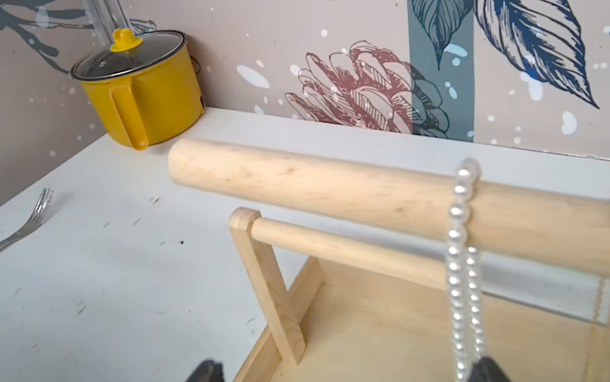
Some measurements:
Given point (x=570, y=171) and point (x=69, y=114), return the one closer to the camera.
point (x=570, y=171)

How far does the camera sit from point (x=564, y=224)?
10.4 centimetres

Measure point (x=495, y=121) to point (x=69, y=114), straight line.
70.3 centimetres

